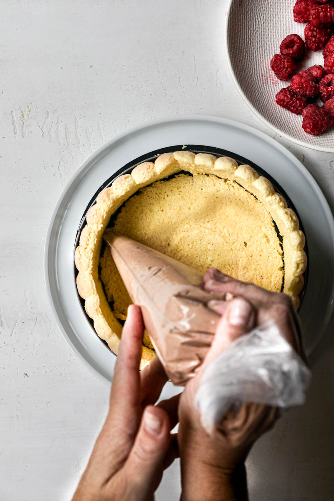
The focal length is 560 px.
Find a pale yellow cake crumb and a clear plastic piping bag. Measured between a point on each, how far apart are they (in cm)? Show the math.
Pale yellow cake crumb: at (198, 232), depth ≈ 60.3 cm
Clear plastic piping bag: at (168, 304), depth ≈ 43.8 cm
Difference across the image ≈ 7.0 cm
Depth difference = 60.3 - 43.8 = 16.5 cm
Straight-line distance = sqrt(difference across the image^2 + depth difference^2) = sqrt(7.0^2 + 16.5^2) = 17.9 cm
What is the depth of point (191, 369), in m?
0.417
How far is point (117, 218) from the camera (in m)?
0.606
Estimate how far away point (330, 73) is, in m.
0.647
